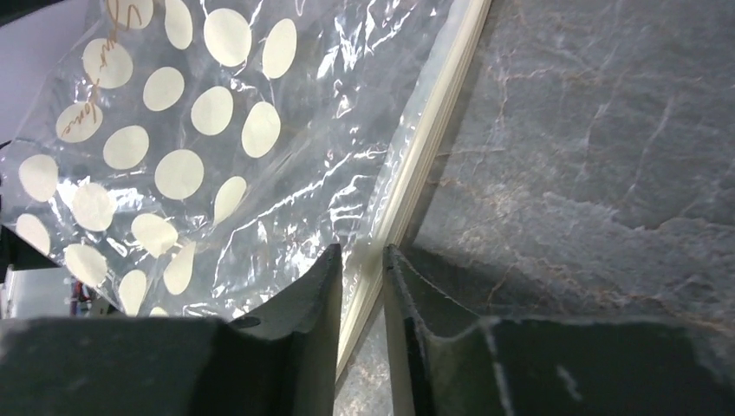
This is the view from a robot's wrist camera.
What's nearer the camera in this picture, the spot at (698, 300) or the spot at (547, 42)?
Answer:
the spot at (698, 300)
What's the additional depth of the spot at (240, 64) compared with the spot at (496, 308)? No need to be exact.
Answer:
8 centimetres
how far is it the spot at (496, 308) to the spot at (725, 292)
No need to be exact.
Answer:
6 centimetres
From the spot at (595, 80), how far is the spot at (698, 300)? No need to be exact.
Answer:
7 centimetres
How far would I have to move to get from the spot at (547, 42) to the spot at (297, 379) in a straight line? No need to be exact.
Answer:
12 centimetres
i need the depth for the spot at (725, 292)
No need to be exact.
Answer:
9 centimetres
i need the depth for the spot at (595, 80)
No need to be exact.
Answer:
11 centimetres
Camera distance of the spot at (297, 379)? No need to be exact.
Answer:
5 centimetres
